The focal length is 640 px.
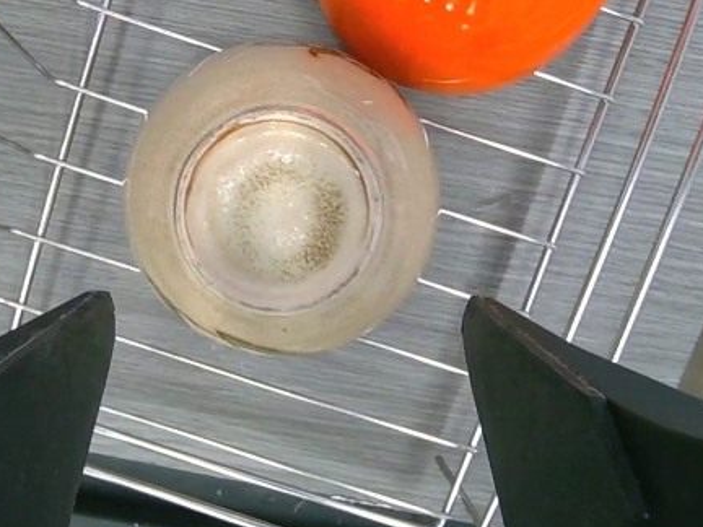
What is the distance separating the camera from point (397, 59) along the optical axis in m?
0.220

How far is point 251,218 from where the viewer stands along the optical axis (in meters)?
0.181

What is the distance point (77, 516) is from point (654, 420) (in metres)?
0.287

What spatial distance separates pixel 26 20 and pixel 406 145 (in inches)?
6.89

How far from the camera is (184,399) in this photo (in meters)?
0.284

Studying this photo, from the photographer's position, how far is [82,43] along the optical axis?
25.4 cm

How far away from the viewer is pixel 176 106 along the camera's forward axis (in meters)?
0.188

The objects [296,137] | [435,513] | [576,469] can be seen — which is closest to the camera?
[576,469]

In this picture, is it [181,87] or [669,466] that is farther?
[181,87]

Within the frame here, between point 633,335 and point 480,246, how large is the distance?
0.079 m

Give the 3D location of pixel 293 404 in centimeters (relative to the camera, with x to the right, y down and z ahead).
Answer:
(-2.6, 6.3, 28.7)

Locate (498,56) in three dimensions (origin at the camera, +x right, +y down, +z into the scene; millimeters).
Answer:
(48, -68, 210)

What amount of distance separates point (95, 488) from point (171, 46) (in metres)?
0.205

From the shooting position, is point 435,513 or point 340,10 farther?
point 435,513

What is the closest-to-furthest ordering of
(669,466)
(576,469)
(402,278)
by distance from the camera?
1. (669,466)
2. (576,469)
3. (402,278)

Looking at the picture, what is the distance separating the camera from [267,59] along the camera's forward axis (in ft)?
0.624

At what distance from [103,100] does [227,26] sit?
59 mm

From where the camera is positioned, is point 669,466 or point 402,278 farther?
point 402,278

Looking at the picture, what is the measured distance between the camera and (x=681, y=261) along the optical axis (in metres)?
0.285

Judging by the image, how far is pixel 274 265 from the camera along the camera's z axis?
0.604 ft

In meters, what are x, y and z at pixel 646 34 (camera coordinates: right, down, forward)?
(0.121, -0.094, 0.267)

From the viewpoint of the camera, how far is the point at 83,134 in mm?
261

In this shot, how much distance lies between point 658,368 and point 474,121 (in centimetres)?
13.6
